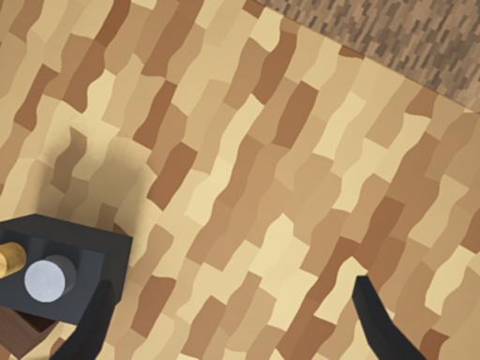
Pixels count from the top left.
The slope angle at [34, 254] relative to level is 0 degrees.
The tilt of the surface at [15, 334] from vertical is 90 degrees.
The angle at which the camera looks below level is 84 degrees.
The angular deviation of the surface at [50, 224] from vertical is 0 degrees.
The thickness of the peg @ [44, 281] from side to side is 3cm.
